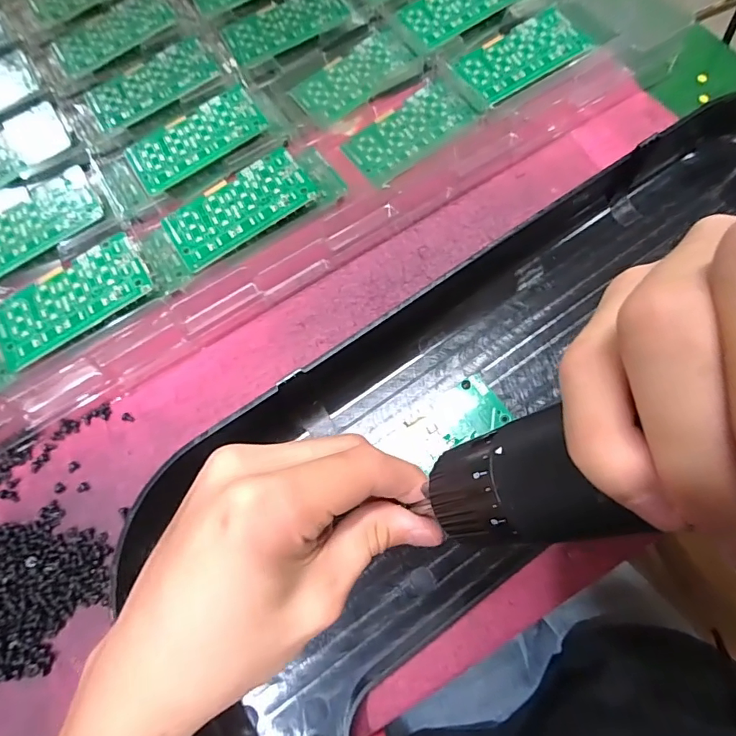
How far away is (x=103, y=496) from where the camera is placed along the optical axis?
0.266 m

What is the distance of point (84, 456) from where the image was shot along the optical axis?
0.904ft

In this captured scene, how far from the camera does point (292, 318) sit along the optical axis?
300 mm

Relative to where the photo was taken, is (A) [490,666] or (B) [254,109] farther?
(A) [490,666]

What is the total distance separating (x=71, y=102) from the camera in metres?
0.348

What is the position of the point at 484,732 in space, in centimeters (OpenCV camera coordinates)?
(8.8, 27.4, 35.7)

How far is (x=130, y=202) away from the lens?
1.033ft

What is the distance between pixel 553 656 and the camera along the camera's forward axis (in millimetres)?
387

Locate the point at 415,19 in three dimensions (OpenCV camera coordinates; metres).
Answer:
(0.037, -0.266, 0.364)

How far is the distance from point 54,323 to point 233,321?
0.104 meters

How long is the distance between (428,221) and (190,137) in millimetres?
175

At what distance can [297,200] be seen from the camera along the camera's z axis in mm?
303

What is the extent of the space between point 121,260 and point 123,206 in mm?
47

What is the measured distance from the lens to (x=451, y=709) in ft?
1.239

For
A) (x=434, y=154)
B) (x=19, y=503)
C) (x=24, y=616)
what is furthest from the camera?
(x=434, y=154)

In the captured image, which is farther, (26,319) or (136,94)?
(136,94)

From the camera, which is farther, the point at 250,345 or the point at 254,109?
the point at 254,109

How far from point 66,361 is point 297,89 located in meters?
0.256

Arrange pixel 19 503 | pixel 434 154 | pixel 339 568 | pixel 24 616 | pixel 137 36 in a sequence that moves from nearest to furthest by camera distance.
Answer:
pixel 339 568
pixel 24 616
pixel 19 503
pixel 434 154
pixel 137 36

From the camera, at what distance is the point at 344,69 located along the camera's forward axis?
0.364m

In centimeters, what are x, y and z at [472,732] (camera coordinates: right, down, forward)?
(7.9, 27.7, 36.0)

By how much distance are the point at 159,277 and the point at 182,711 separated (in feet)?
0.748

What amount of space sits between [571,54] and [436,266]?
0.605 feet
